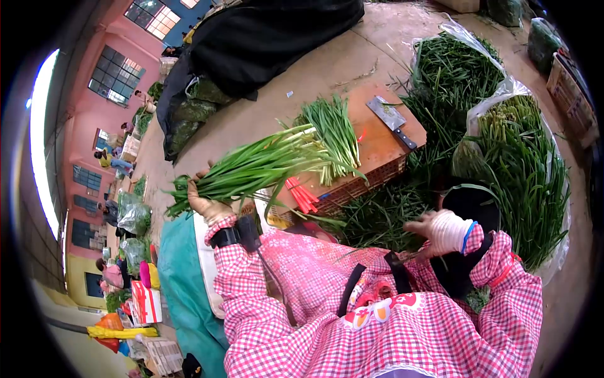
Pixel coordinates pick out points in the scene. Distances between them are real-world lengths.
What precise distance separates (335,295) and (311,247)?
167 millimetres

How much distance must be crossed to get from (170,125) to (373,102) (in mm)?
1796

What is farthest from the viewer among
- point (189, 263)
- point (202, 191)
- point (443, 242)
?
point (189, 263)

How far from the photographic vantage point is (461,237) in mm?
262

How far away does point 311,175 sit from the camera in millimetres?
701

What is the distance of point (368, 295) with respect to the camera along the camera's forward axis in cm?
37.8

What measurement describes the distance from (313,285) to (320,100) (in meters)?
0.687

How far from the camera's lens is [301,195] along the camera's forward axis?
2.195ft

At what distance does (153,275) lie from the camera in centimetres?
150.0

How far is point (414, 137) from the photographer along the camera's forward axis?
0.555m

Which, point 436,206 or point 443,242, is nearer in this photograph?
point 443,242

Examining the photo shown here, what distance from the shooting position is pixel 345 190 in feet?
2.344

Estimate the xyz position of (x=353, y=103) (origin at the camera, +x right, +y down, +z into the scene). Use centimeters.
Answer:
(17.1, -35.3, 71.2)

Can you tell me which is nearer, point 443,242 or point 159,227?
point 443,242

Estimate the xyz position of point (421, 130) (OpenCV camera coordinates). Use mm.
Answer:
(378, -208, 564)

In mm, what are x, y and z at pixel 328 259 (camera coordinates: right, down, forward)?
(53, 209, 563)

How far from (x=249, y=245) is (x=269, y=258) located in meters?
0.165

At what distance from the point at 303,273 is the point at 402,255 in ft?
0.875

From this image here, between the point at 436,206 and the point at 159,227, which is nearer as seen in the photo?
the point at 436,206

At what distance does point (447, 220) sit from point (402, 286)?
0.191m

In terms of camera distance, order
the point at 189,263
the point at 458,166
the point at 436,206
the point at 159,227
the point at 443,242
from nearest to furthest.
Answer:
the point at 443,242
the point at 458,166
the point at 436,206
the point at 189,263
the point at 159,227

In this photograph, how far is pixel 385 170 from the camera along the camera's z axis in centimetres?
69.9

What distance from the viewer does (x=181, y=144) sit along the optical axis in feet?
5.640
